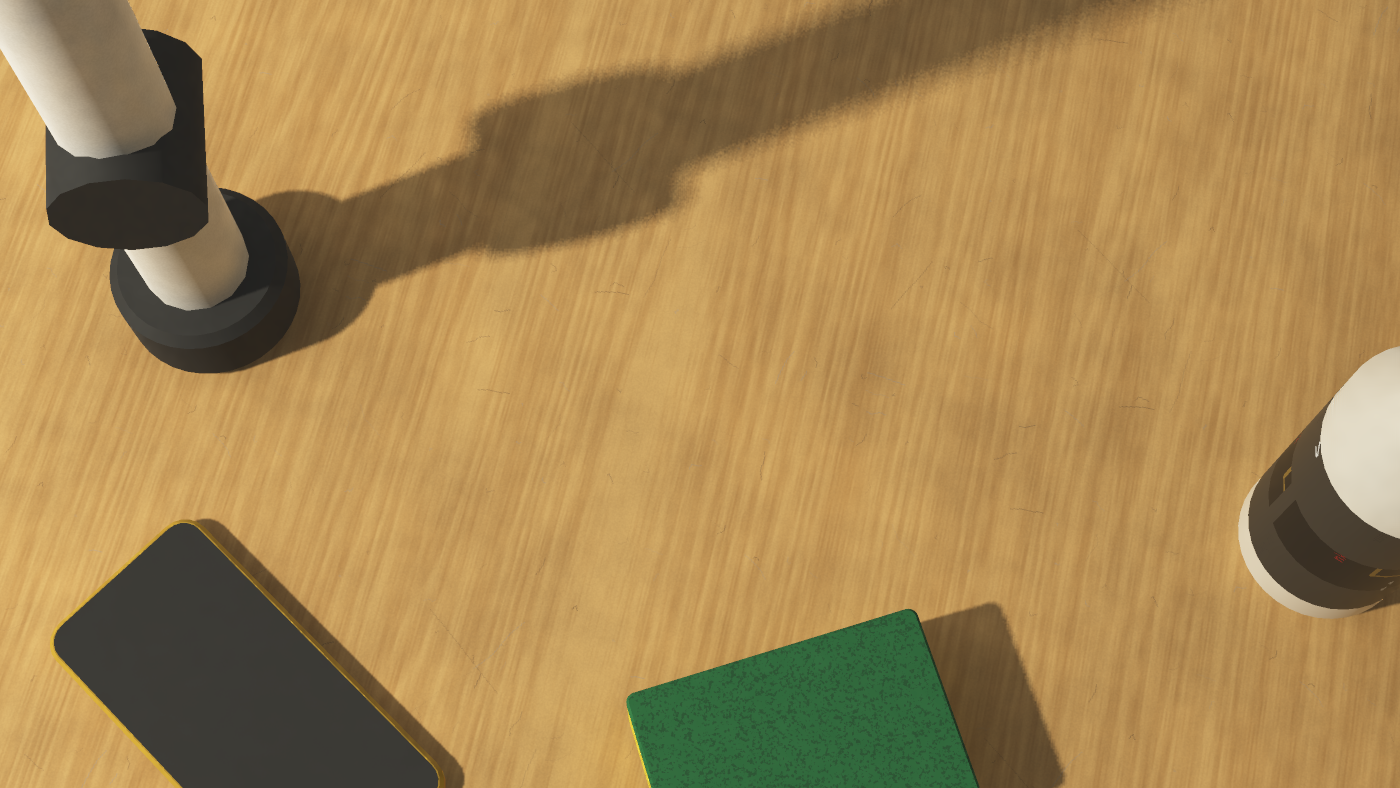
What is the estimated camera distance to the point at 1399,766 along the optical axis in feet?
2.43

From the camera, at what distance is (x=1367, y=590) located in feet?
2.36

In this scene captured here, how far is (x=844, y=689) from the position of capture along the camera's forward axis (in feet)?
2.35

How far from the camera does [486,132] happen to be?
832mm

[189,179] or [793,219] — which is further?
[793,219]

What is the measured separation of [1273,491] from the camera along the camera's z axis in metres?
0.73

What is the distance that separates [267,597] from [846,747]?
0.754 feet

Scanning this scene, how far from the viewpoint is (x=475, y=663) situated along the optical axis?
2.467 ft

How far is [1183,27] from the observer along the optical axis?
852 millimetres

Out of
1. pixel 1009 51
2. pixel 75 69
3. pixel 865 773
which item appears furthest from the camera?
pixel 1009 51

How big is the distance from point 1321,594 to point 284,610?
1.294 ft

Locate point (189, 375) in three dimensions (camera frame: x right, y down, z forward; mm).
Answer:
(-207, -8, 792)

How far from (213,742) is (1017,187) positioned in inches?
15.58

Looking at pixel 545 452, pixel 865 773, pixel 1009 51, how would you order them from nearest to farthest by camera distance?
pixel 865 773, pixel 545 452, pixel 1009 51

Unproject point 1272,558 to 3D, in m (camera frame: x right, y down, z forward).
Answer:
(0.217, 0.062, 0.740)

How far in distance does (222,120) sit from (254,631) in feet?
0.75

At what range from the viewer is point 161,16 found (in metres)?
0.85

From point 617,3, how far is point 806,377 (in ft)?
0.63

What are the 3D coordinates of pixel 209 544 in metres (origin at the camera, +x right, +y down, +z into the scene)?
(-0.191, 0.059, 0.759)

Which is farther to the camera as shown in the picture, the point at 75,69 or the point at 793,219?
the point at 793,219

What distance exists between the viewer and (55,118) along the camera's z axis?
24.48 inches

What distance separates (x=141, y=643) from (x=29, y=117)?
24.2 cm
